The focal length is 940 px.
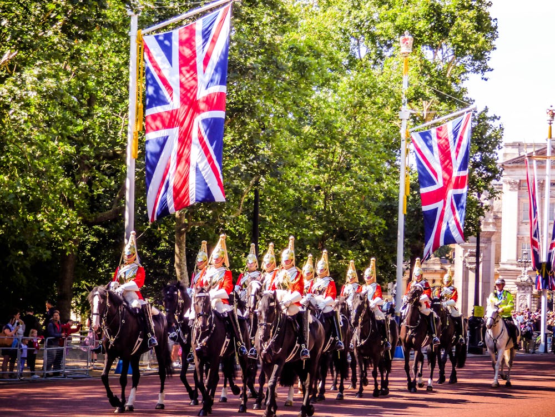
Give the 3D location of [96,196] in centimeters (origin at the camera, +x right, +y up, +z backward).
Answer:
(-649, 43, -3378)

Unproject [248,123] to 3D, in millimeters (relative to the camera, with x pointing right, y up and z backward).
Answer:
(-959, 2838, -31531)

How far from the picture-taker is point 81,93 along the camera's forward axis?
3038cm

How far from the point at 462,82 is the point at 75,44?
29094 millimetres

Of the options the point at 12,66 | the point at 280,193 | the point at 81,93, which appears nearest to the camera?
the point at 12,66

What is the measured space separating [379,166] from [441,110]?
500 centimetres

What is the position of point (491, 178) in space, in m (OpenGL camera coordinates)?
(10.95, 1.52, -48.12)

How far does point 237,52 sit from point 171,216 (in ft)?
22.5

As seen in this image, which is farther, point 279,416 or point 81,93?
point 81,93

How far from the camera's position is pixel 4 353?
22.7 meters

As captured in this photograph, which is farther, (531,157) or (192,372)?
(531,157)

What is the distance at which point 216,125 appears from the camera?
16875 millimetres

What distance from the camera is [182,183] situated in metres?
16.9

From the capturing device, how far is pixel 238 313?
60.8 ft

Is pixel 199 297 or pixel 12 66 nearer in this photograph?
pixel 199 297

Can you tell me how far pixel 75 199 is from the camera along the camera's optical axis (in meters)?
28.7

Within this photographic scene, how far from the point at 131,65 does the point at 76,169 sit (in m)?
12.8

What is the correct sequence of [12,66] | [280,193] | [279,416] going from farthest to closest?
1. [280,193]
2. [12,66]
3. [279,416]

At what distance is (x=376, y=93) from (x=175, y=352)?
2057 centimetres

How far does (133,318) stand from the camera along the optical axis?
55.6 feet

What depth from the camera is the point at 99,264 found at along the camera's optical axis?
3769 cm

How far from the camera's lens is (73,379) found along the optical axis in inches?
942

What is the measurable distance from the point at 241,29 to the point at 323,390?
50.0ft
